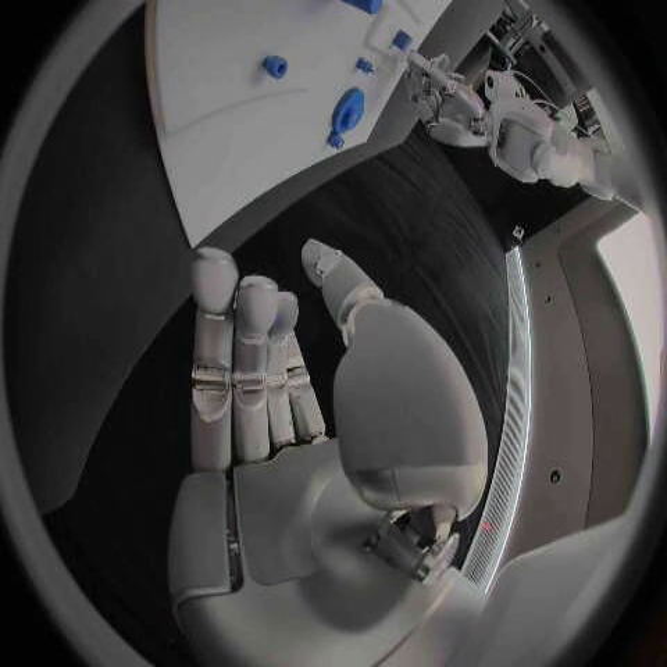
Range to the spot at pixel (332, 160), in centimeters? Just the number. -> 30.2
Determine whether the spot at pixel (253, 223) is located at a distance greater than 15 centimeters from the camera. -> Yep
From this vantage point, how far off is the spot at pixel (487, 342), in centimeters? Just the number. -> 120.8
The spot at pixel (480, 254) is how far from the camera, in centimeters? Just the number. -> 149.8
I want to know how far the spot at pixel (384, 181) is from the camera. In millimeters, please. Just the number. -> 1077
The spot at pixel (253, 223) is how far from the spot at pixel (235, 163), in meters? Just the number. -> 0.110
